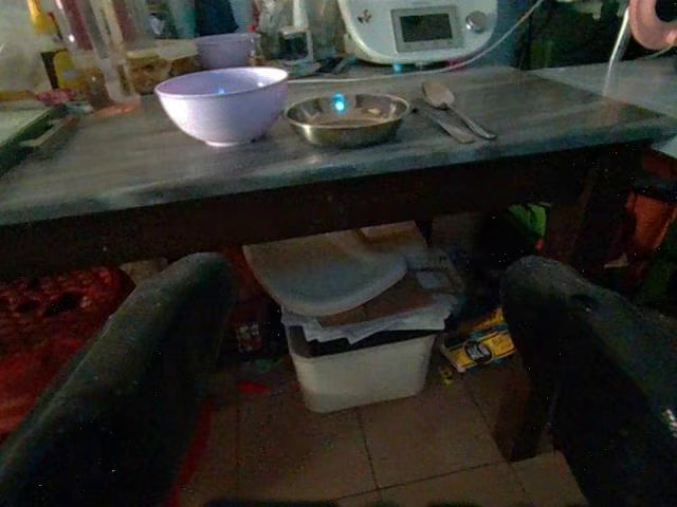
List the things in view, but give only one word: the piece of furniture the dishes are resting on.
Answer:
Table
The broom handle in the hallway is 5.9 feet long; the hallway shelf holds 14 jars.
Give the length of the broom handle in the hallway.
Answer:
5.9 feet
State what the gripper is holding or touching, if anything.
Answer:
Nothing
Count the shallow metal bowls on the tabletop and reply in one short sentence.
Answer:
There is one shallow metal bowl on the tabletop.
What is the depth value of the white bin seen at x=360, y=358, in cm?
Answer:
92.4
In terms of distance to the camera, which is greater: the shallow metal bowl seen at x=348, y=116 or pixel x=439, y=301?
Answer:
pixel x=439, y=301
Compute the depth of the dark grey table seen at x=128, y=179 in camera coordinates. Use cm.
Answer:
42.9
